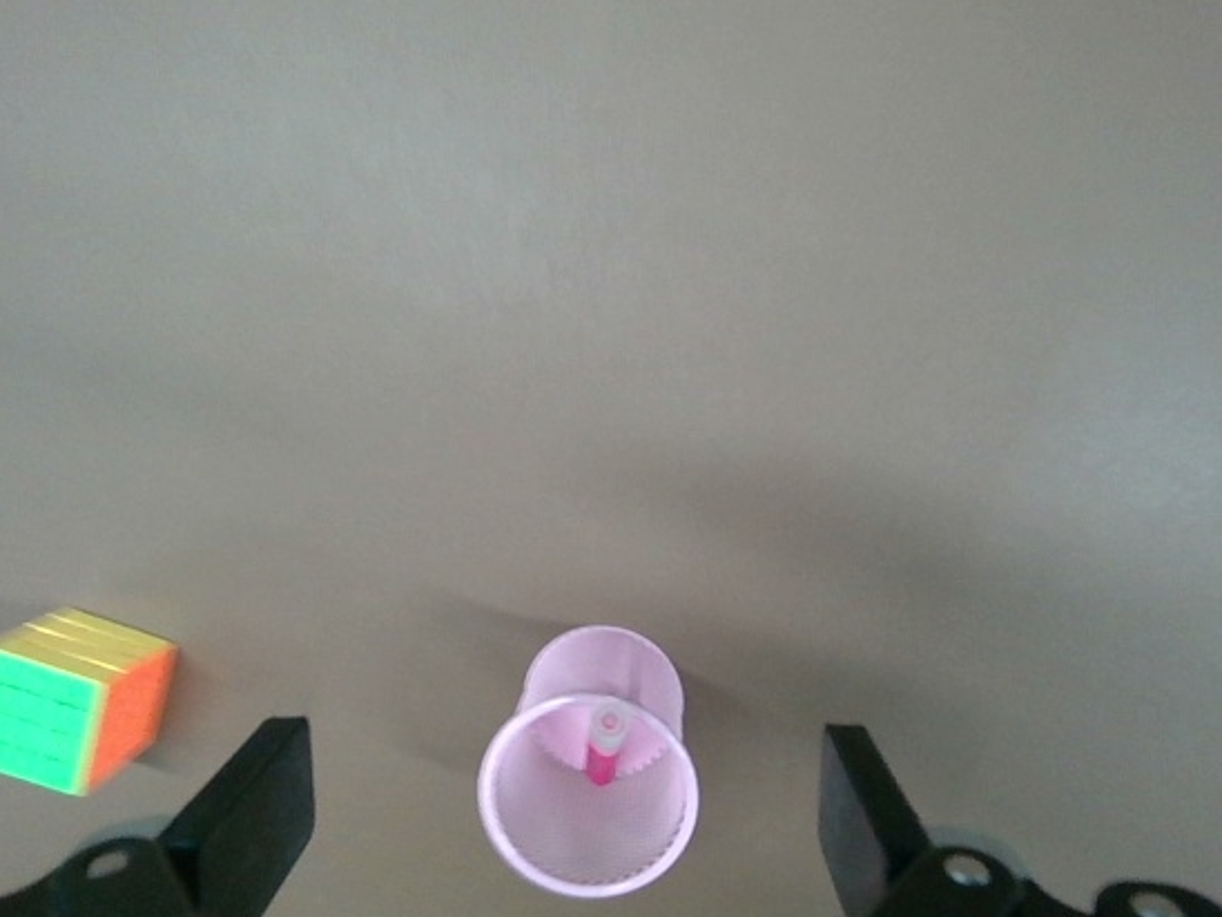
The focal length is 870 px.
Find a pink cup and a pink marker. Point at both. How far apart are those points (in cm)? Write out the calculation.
Pink cup: pixel (589, 797), depth ≈ 43.4 cm
Pink marker: pixel (603, 748), depth ≈ 43.6 cm
Gap in the image plane ≈ 2.5 cm
Depth gap = 43.6 − 43.4 = 0.2 cm
Straight-line distance = √(gap in the image plane² + depth gap²) = √(2.5² + 0.2²) = 2.5 cm
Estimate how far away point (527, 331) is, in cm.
43.3
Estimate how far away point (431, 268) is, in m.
0.43
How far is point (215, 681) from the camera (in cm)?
46.4
